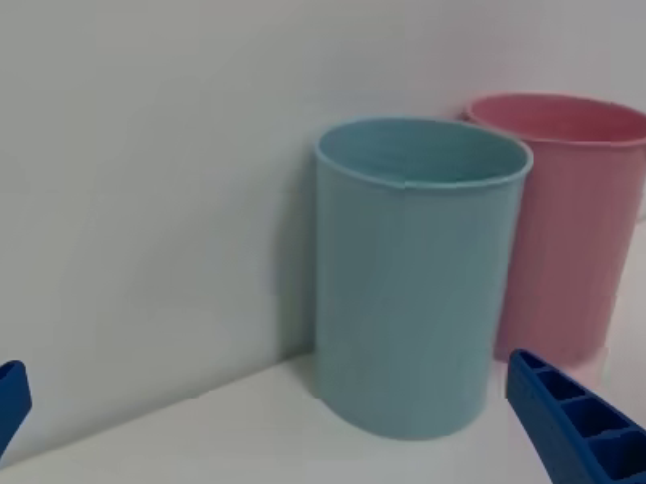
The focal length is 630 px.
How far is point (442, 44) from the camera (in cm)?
58.6
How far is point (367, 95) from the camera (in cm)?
56.0
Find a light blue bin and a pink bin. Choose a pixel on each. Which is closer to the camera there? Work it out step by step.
Light blue bin: at (413, 248), depth ~ 43.7 cm
Pink bin: at (582, 195), depth ~ 51.5 cm
Comparison: 43.7 < 51.5
Answer: light blue bin
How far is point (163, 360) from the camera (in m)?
0.54
